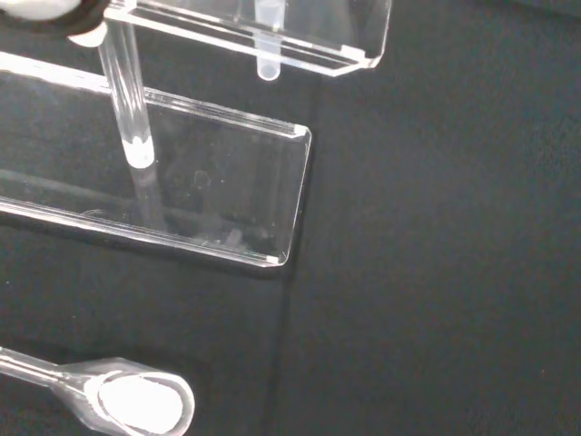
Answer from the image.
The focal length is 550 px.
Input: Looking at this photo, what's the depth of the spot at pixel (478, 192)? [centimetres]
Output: About 37.4 centimetres
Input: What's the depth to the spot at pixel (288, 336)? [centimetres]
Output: About 31.7 centimetres
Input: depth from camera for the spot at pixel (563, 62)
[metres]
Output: About 0.429 metres
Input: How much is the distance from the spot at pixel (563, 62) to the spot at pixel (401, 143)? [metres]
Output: About 0.158 metres
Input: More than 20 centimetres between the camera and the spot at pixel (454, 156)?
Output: Yes
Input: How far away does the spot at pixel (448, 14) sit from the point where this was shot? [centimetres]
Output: About 42.7 centimetres
